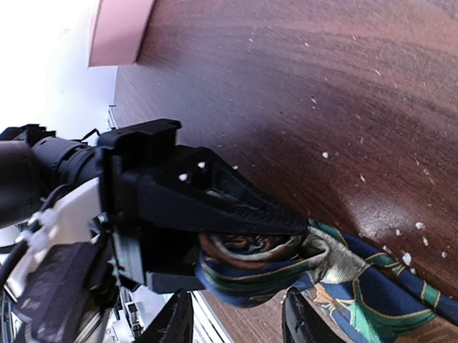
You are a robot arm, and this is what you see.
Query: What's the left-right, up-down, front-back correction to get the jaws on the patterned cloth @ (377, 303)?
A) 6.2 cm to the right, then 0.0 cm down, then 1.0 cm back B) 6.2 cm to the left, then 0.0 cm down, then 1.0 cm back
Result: A
